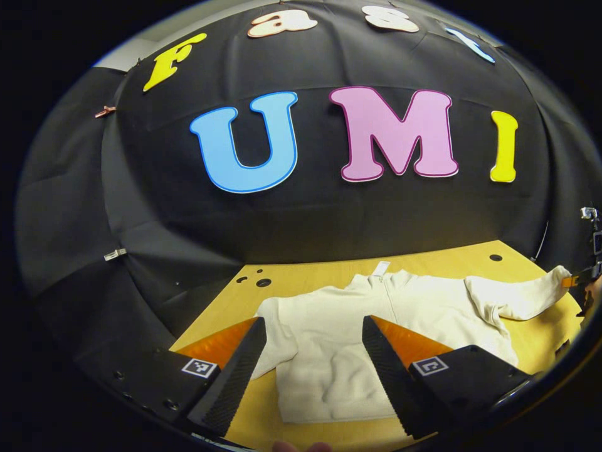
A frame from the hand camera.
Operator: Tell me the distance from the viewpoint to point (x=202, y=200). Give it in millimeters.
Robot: approximately 620 millimeters
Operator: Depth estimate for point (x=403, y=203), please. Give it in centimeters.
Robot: approximately 55 centimeters
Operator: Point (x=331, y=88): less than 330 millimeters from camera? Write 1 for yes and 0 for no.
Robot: 0
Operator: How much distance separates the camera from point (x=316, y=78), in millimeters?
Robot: approximately 415 millimeters
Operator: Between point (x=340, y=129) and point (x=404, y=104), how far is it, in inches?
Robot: approximately 8 inches
